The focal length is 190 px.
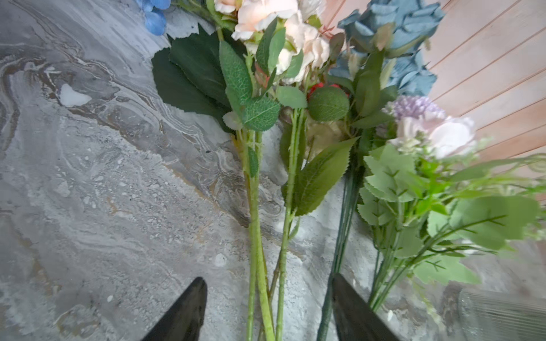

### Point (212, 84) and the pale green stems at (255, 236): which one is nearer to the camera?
the pale green stems at (255, 236)

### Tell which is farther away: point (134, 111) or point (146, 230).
point (134, 111)

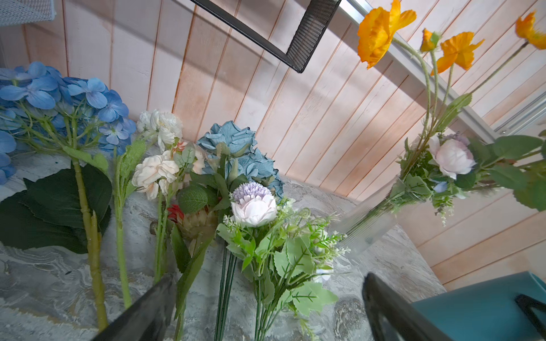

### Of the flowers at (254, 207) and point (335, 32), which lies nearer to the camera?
the flowers at (254, 207)

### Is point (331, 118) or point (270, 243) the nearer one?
point (270, 243)

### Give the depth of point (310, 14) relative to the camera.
30.1 centimetres

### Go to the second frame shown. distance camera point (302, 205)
51.4 centimetres

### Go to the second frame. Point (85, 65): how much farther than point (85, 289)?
15.8 centimetres

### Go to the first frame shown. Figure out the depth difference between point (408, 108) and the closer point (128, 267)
3.1 centimetres

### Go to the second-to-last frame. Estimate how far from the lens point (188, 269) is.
15.6 centimetres

